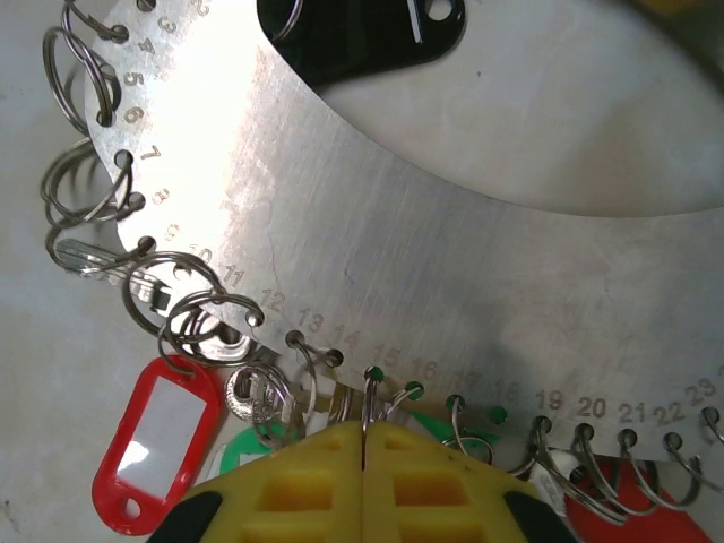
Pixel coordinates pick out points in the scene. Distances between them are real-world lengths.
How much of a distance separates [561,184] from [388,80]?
47mm

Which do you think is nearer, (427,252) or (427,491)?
(427,491)

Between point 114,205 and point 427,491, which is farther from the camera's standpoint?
point 114,205

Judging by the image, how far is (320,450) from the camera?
7.7cm

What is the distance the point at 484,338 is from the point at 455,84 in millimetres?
59

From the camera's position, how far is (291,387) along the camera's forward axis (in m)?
0.11

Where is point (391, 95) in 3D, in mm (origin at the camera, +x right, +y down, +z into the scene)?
(7, -42, 103)

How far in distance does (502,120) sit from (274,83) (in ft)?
0.17

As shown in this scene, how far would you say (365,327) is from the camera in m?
0.10

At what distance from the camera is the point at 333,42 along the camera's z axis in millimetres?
102

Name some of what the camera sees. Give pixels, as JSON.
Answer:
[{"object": "split ring", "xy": [372, 391]}, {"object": "keyring", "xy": [397, 227]}]

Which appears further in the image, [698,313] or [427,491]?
[698,313]

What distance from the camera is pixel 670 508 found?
102mm

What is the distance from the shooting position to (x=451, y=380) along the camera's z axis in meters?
0.10

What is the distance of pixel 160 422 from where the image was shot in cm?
11.0

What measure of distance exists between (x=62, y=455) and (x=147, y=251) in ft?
0.19

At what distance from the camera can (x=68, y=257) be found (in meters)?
0.11

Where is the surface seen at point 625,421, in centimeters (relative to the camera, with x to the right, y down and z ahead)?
(6.0, 3.3, 10.1)
